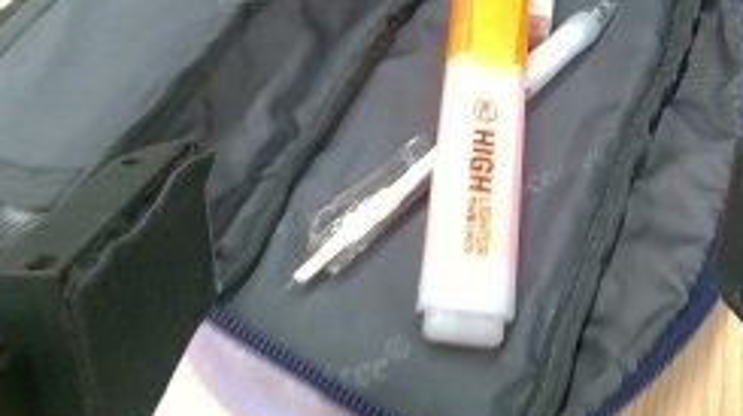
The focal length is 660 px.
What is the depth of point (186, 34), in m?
0.19
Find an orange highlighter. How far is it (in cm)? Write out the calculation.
Pixel: (474, 147)
Edges: (435, 147), (522, 153)
Size in the image = sqrt((522 - 435)^2 + (153 - 147)^2) = 87 px
True size: about 2.5 cm
Distance = focal length * true size / size in the image = 660 * 2.5 / 87 = 19.0 cm
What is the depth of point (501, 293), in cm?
17.2
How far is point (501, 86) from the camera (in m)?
0.20
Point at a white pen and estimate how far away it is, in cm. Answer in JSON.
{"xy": [562, 47], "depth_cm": 22.1}
